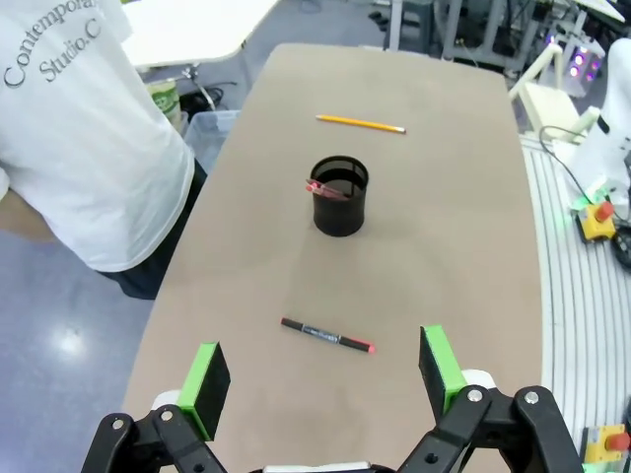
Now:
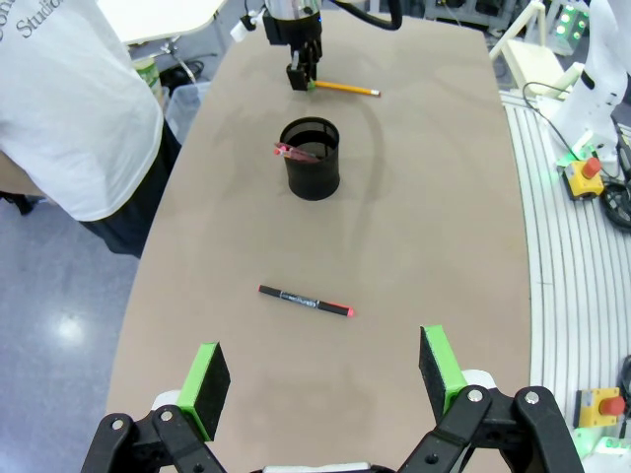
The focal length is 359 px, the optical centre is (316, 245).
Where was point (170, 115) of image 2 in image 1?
[187, 141]
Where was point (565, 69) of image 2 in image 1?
[580, 113]
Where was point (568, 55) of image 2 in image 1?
[580, 97]
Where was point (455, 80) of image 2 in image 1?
[476, 123]
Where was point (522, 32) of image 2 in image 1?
[538, 74]
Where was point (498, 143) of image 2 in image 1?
[516, 187]
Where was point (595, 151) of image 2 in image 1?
[607, 195]
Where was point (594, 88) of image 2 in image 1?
[608, 133]
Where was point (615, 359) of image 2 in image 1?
[621, 397]
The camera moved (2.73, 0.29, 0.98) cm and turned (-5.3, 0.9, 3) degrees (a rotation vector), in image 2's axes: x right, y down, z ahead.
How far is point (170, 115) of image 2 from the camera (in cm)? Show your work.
Same point in image 1: (187, 141)
Lens distortion: too large to triangulate
Estimated depth ≈ 177.1 cm
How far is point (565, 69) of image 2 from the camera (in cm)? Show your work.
Same point in image 1: (580, 113)
Lens distortion: too large to triangulate
Estimated depth ≈ 194.8 cm
